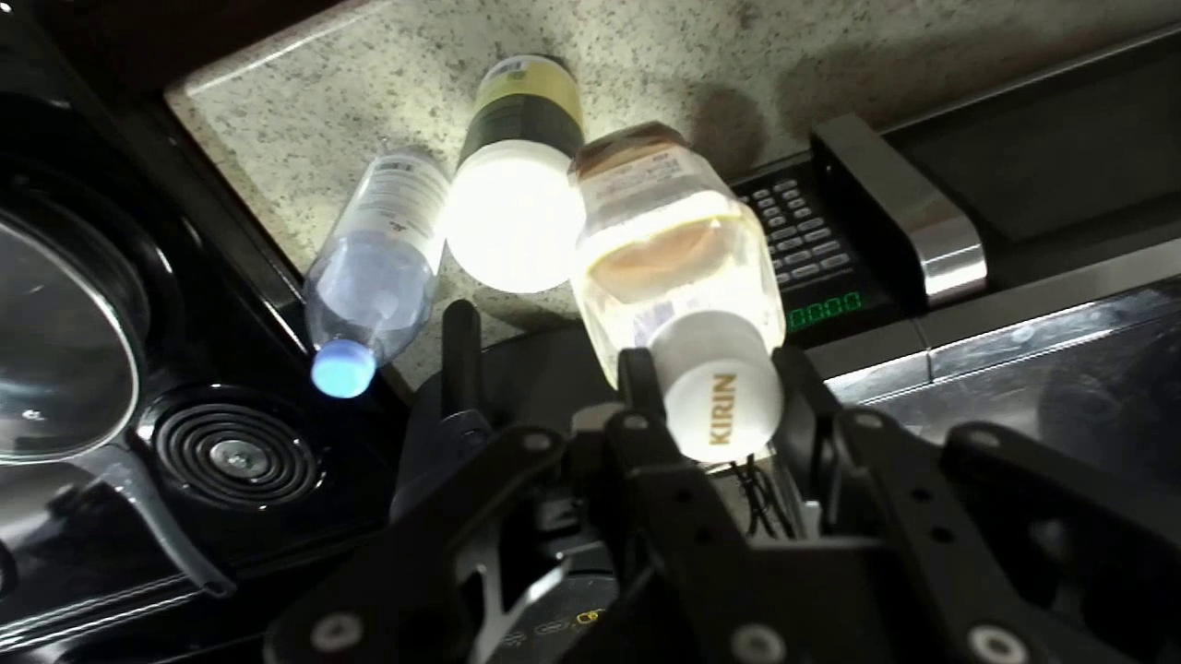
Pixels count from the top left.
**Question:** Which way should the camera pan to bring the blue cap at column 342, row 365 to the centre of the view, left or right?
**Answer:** Left

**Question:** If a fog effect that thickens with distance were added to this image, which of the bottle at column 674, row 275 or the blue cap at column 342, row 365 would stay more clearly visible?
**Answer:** The bottle

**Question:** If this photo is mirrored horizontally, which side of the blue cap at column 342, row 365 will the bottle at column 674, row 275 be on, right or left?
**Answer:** Left

